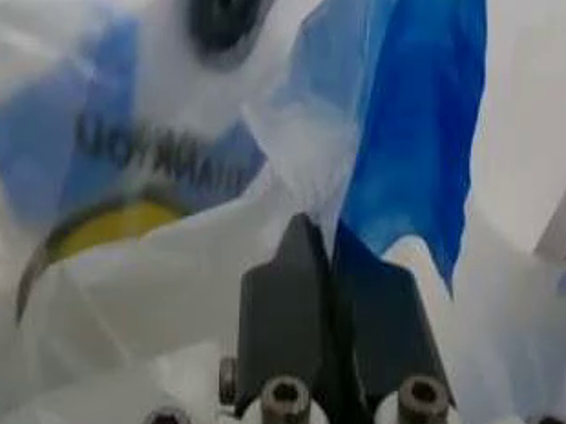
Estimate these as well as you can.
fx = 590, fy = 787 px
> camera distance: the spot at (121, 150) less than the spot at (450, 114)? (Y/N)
N.
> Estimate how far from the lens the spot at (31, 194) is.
35.7 centimeters.
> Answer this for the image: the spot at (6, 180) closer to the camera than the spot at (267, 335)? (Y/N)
N.
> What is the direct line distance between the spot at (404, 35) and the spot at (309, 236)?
3.7 centimeters.
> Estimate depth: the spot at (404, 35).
12.6 centimeters.
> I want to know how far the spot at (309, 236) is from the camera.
12.3 centimeters.
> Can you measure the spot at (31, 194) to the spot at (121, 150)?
5.8 centimeters.
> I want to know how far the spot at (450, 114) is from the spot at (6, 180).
30.1 centimeters.
